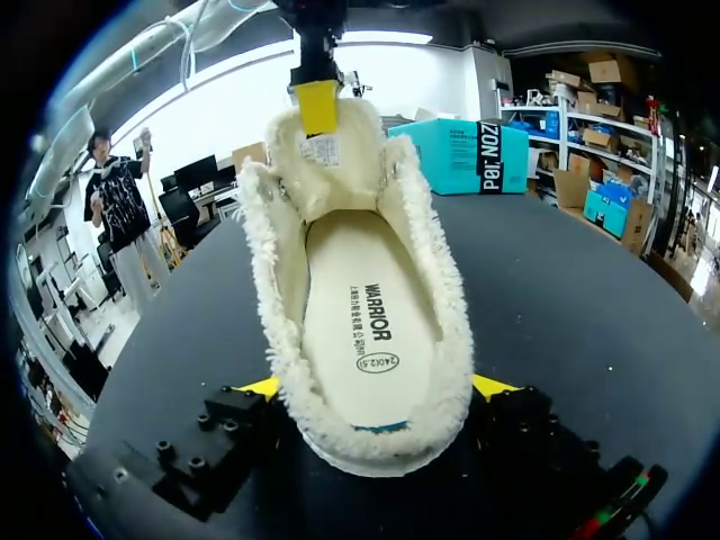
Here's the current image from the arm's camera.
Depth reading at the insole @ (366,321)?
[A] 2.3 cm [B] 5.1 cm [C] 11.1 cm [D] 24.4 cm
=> [C]
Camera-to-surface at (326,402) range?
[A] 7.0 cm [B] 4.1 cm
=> [A]
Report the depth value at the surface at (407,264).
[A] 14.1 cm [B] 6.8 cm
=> [A]
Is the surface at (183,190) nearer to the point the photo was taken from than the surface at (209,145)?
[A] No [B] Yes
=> [B]
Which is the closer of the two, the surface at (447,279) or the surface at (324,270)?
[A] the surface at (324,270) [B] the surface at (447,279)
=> [B]
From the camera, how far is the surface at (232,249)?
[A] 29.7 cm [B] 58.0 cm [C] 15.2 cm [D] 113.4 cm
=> [A]
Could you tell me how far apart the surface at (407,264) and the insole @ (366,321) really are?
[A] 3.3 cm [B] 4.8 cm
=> [B]
